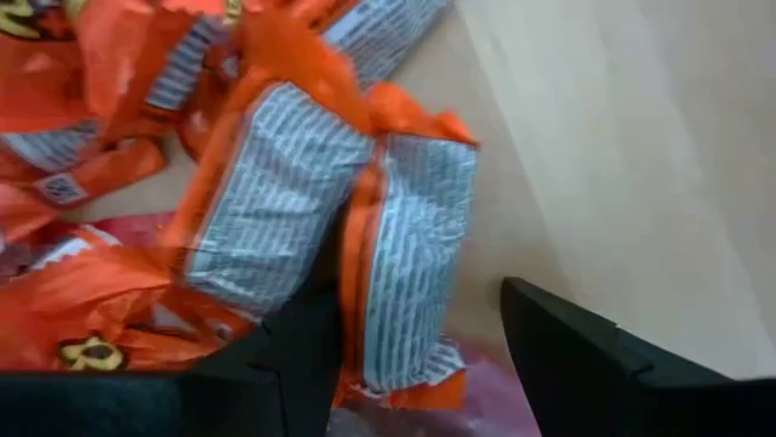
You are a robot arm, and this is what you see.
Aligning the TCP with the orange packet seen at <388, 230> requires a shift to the left.
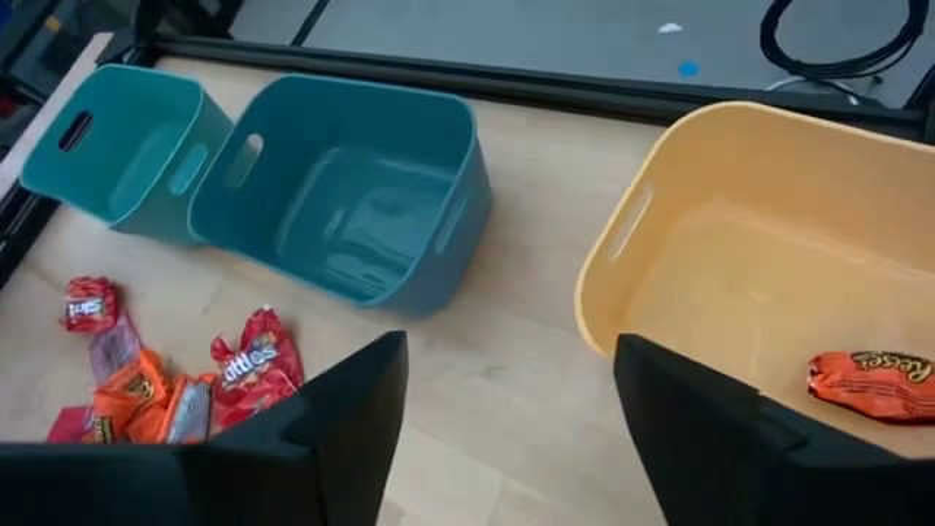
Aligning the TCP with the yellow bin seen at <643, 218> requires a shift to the right.
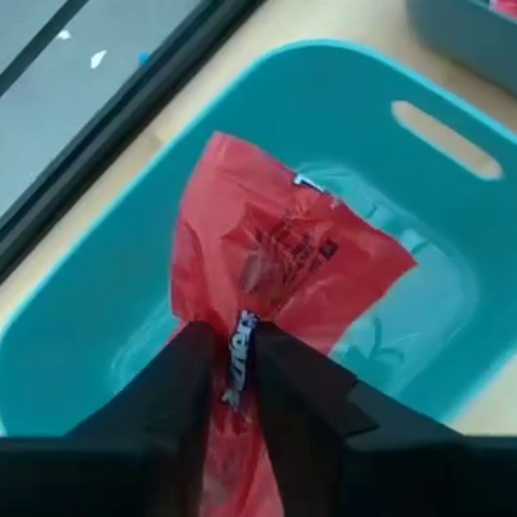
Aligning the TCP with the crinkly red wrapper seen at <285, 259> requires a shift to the right.
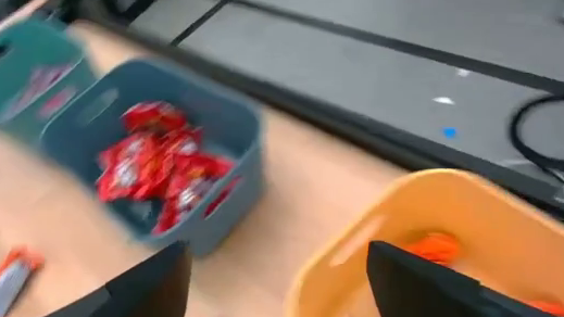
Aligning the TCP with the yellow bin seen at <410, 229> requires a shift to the right.
